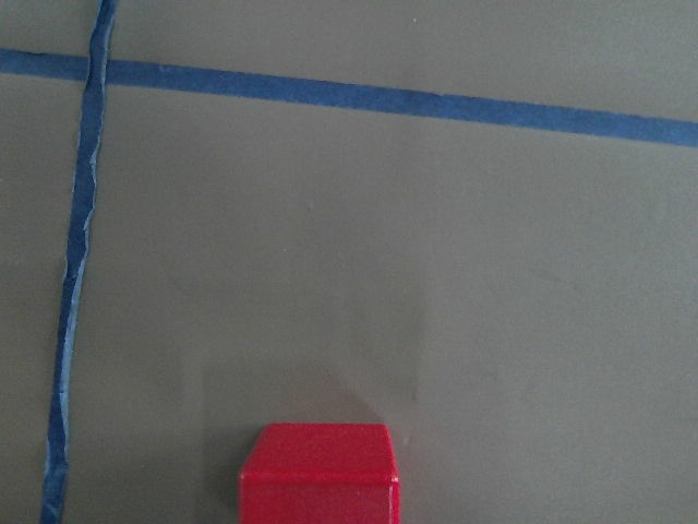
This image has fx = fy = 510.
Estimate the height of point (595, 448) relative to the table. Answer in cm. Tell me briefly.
It's 0.0 cm up.
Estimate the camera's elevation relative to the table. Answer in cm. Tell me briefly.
It's 20.5 cm up.
